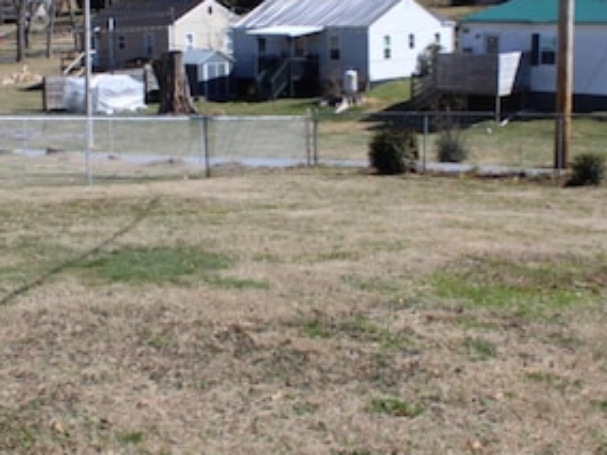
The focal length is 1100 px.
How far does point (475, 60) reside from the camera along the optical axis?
3612 centimetres

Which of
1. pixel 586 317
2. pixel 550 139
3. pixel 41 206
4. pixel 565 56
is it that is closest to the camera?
pixel 586 317

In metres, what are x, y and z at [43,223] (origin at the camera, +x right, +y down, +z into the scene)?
(-3.33, -0.06, 13.98)

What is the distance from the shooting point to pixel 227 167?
2282cm

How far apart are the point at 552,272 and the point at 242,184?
9.51 metres

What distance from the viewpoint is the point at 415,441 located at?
20.4 ft

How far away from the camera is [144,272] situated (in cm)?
1051

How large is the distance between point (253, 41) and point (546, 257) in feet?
119

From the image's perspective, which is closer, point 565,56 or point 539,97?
point 565,56

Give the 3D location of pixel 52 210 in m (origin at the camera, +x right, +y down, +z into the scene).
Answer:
(-3.53, -0.24, 15.34)

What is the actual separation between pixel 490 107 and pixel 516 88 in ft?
3.62

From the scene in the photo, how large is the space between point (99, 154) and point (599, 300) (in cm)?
1895

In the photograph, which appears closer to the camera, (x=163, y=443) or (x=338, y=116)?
(x=163, y=443)

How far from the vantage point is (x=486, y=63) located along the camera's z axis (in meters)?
35.8

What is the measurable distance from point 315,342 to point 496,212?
842 cm

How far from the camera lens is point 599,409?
683 centimetres

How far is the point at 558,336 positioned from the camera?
334 inches

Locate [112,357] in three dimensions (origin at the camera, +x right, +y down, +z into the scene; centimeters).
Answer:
(-132, 89, 758)

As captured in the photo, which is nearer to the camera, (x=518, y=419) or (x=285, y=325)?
(x=518, y=419)

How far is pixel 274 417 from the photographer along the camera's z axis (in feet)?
21.4

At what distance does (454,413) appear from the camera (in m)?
6.69

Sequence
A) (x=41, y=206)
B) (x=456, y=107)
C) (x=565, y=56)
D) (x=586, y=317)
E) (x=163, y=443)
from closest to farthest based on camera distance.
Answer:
(x=163, y=443) → (x=586, y=317) → (x=41, y=206) → (x=565, y=56) → (x=456, y=107)

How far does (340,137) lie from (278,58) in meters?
15.1
